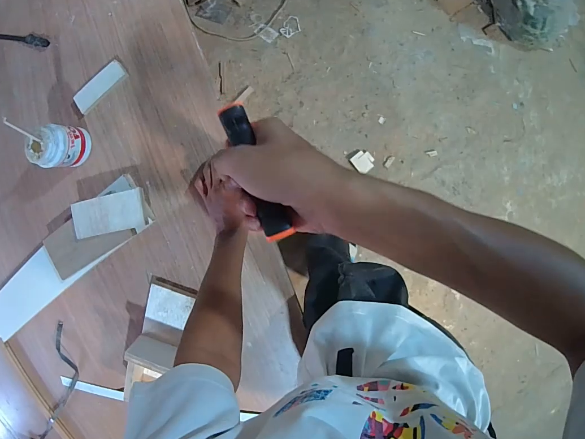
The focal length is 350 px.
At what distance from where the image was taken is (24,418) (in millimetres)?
682

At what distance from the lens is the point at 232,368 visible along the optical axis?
1.176ft

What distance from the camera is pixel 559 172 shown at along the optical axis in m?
1.375

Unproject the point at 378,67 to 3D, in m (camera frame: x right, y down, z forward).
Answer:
(0.352, -0.625, 1.297)

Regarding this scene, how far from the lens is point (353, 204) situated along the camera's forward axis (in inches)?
8.68

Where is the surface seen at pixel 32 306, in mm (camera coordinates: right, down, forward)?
(-608, 186, 627)

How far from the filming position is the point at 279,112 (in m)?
1.318

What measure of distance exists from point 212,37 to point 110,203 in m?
1.024

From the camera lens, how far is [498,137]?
52.61 inches

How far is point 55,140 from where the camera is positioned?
484 millimetres

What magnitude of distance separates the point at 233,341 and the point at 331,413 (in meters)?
0.177

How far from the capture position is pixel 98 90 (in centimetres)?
57.4

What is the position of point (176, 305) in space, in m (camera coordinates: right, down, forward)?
(-0.220, 0.162, 0.621)

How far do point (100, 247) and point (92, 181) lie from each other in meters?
0.134

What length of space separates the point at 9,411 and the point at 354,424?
3.640 feet

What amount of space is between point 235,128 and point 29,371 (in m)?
0.884

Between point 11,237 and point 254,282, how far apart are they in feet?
1.949

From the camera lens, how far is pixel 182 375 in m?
0.306
